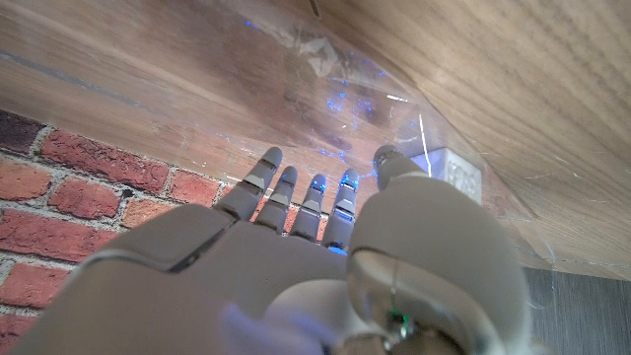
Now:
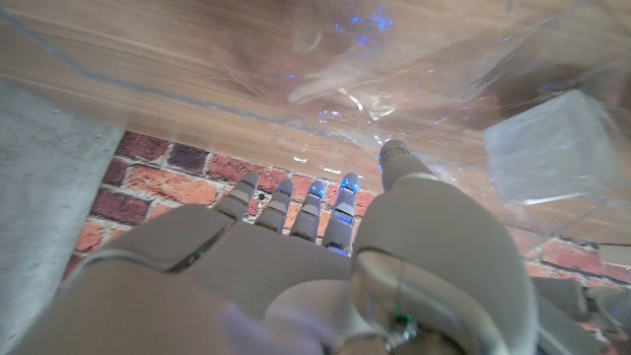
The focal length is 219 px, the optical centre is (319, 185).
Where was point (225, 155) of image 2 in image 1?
[74, 133]
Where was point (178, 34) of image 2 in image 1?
out of view
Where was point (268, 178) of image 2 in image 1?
[141, 171]
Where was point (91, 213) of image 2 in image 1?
out of view
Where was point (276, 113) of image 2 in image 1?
[111, 86]
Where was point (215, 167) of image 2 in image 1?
[53, 147]
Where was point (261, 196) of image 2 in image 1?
[127, 193]
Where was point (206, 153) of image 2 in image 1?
[40, 126]
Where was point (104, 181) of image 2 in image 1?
out of view
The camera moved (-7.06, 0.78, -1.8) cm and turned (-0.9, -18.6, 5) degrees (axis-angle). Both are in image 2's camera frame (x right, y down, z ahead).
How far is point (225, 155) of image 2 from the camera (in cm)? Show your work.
Match in image 1: (74, 133)
Lens distortion: small
Corrected for the turn = (74, 133) rotated by (0.9, 18.6, -5) degrees = (192, 156)
Parallax in x = 192 - 225 = -33 px
Pixels from centre = 192 - 319 = -127 px
Depth = (focal length × move right - pixels from centre × move ahead) / parallax = (219 × (-7.06) - (-127) × (-1.8)) / (-33) = (-1546.14 - 228.6) / (-33) = -1774.74 / (-33) = 53.8 cm
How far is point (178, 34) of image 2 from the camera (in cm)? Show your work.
Match in image 1: out of view, so can't triangulate
Depth ≈ 17.3 cm
